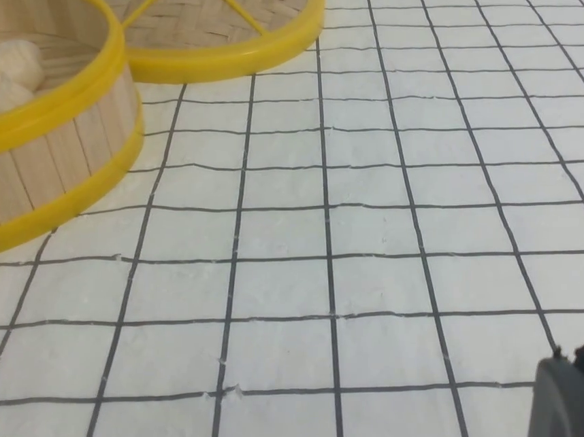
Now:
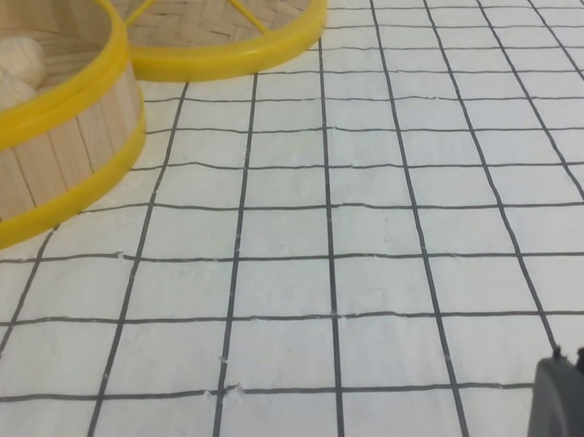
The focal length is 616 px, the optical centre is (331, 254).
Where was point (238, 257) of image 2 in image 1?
[236, 258]
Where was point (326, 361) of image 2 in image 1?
[324, 362]
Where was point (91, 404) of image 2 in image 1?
[90, 406]
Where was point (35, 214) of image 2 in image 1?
[33, 217]
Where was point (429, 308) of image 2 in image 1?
[427, 308]
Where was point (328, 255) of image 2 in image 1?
[326, 256]
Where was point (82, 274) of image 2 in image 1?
[80, 276]
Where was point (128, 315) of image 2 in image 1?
[126, 317]
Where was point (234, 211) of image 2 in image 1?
[232, 212]
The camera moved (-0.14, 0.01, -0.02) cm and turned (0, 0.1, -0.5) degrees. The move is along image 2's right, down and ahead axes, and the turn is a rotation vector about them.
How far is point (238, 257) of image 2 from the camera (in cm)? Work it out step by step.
In image 1: (236, 258)
Lens distortion: small
With the camera's turn undone = (236, 258) rotated by (0, -0.1, 0.5) degrees = (235, 257)
Shift in x = 235 - 238 = -3 px, too small to triangulate
Estimated depth ≈ 30.6 cm
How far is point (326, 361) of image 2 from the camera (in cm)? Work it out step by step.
In image 1: (324, 362)
Lens distortion: small
With the camera's turn undone = (324, 362) rotated by (0, -0.1, 0.5) degrees = (322, 362)
Shift in x = 322 - 326 = -4 px, too small to triangulate
Estimated depth ≈ 25.9 cm
